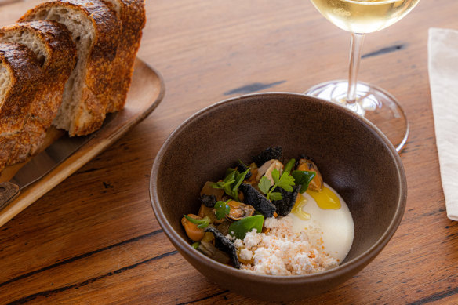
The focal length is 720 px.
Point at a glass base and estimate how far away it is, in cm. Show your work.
Location: (369, 107)
Edge pixels: (323, 82), (408, 128)
Size in pixels = sqrt((408 - 323)**2 + (128 - 82)**2) = 97 px
Actual size ~ 8.0 cm
Distance from the camera = focal length * actual size / size in pixels = 720 * 8.0 / 97 = 59.4 cm
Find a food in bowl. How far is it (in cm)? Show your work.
Location: (272, 217)
Edge pixels: (184, 216), (352, 223)
Size in pixels = sqrt((352 - 184)**2 + (223 - 216)**2) = 168 px
Actual size ~ 11.1 cm
Distance from the camera = focal length * actual size / size in pixels = 720 * 11.1 / 168 = 47.6 cm
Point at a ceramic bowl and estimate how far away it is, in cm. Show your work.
Location: (298, 135)
Edge pixels: (154, 168), (406, 191)
Size in pixels = sqrt((406 - 154)**2 + (191 - 168)**2) = 253 px
Actual size ~ 17.5 cm
Distance from the camera = focal length * actual size / size in pixels = 720 * 17.5 / 253 = 49.8 cm
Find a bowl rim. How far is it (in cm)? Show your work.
Location: (265, 277)
Edge pixels: (150, 190), (401, 219)
Size in pixels = sqrt((401 - 150)**2 + (219 - 190)**2) = 253 px
Actual size ~ 14.5 cm
Distance from the camera = focal length * actual size / size in pixels = 720 * 14.5 / 253 = 41.3 cm
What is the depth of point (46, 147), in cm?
56.5
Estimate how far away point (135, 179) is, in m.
0.55
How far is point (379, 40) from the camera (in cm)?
68.7
